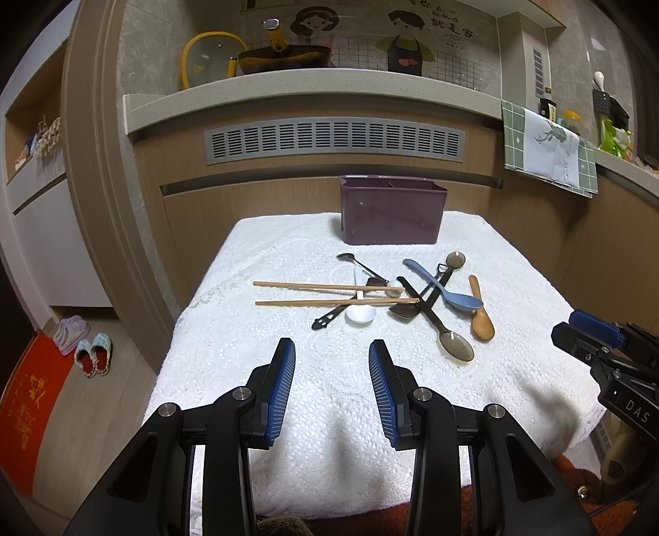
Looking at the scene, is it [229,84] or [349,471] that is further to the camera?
[229,84]

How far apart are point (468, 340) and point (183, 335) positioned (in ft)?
1.09

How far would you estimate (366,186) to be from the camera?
0.44 m

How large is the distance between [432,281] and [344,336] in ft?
0.51

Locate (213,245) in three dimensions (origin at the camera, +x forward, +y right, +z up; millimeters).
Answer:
(580, -291, 82)

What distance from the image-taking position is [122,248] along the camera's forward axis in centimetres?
42.1

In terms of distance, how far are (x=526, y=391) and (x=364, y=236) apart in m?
0.34

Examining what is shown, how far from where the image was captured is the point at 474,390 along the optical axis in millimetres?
199

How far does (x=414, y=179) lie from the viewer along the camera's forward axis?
44.0 cm

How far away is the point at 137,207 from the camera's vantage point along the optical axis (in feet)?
1.51

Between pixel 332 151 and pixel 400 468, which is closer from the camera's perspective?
pixel 400 468

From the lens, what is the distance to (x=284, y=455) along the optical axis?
0.525 ft

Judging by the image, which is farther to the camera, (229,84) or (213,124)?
(213,124)

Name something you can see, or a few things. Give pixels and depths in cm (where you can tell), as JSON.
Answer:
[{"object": "white spoon", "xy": [361, 313], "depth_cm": 29.0}, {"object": "grey vent", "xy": [334, 140], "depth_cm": 46.7}, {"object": "thin black spoon", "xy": [352, 259], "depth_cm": 39.4}, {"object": "white lace cloth", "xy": [255, 330]}]

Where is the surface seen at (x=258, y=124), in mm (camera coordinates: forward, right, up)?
(434, -147, 314)

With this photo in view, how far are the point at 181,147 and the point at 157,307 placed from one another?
1.314ft

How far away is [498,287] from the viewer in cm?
32.8

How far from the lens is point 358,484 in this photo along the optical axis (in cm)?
14.0
